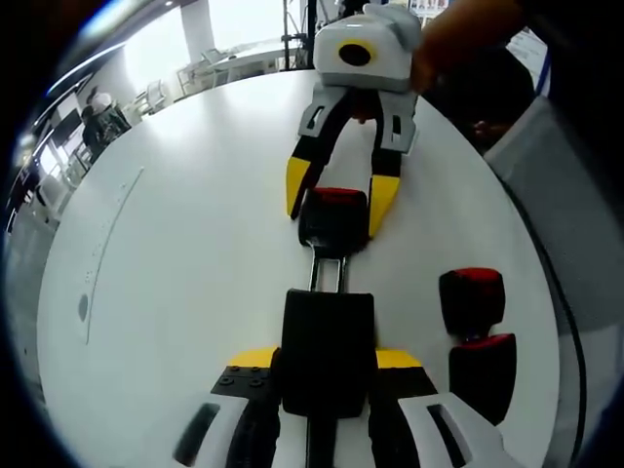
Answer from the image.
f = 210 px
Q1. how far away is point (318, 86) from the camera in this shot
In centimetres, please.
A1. Roughly 14.8cm.

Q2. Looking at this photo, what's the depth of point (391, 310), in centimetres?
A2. Roughly 13.7cm.

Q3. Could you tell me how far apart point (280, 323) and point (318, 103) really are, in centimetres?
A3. Roughly 18.2cm.

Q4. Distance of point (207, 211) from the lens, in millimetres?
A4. Roughly 184mm.

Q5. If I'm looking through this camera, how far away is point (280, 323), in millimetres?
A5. Roughly 134mm.

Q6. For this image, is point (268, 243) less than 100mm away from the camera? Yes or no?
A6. No.

